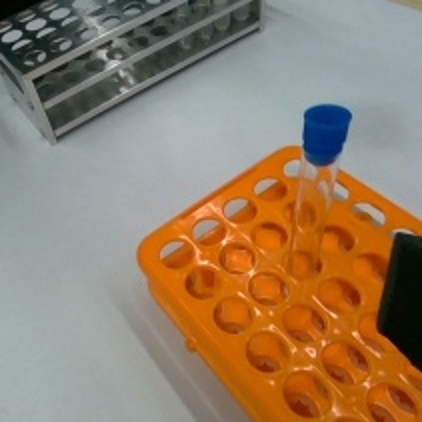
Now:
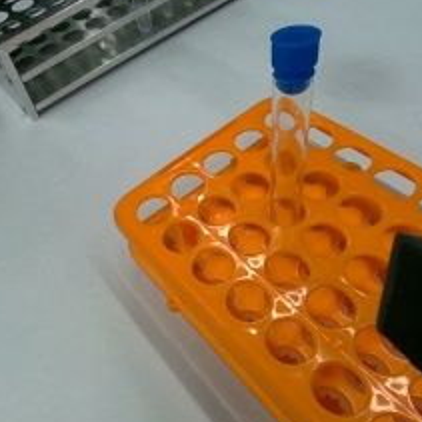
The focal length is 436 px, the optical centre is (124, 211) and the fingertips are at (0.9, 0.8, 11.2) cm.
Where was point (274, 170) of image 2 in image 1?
[294, 221]
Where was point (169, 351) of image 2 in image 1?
[183, 387]
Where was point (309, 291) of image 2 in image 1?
[324, 346]
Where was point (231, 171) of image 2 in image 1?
[250, 219]
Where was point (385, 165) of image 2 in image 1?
[397, 222]
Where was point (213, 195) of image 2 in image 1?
[233, 242]
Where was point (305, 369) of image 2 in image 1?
out of view
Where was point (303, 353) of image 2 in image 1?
[316, 404]
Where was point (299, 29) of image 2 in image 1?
[330, 109]
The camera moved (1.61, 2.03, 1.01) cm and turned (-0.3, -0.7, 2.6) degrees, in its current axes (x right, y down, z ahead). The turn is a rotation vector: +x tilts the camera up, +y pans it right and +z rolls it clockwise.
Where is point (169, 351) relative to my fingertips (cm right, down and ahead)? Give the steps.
In image 1: (183, 387)
Lens distortion: small
With the camera's turn undone = (183, 387) rotated by (0.3, 0.7, -2.6) degrees = (196, 382)
Parallax in y = 382 - 351 = 31 px
Pixels from centre = 382 - 211 = 171 px
Depth = (focal length * move down - pixels from centre * move ahead) / parallax = (436 * 2.03 - 171 * 1.01) / 31 = (885.08 - 172.71) / 31 = 712.37 / 31 = 23.0 cm
Right of the camera = (x - centre x) * depth / focal length = (169 - 124) * 23.0 / 436 = 2.4 cm
Down from the camera = (y - centre y) * depth / focal length = (351 - 211) * 23.0 / 436 = 7.4 cm
Offset = (right, down, depth) - fingertips = (2.4, 7.4, 23.0) - (0.9, 0.8, 11.2) = (1.5, 6.6, 11.8) cm
Between the fingers? no
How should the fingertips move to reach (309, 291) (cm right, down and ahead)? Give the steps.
In image 1: (324, 346)
Lens distortion: small
With the camera's turn undone = (324, 346) rotated by (0.3, 0.7, -2.6) degrees = (336, 335)
Parallax in y = 335 - 291 = 44 px
Pixels from centre = 335 - 211 = 124 px
Depth = (focal length * move down - pixels from centre * move ahead) / parallax = (436 * 2.03 - 124 * 1.01) / 44 = (885.08 - 125.24) / 44 = 759.84 / 44 = 17.3 cm
Right of the camera = (x - centre x) * depth / focal length = (309 - 124) * 17.3 / 436 = 7.3 cm
Down from the camera = (y - centre y) * depth / focal length = (291 - 211) * 17.3 / 436 = 3.2 cm
Offset = (right, down, depth) - fingertips = (7.3, 3.2, 17.3) - (0.9, 0.8, 11.2) = (6.4, 2.4, 6.1) cm
Between the fingers? no
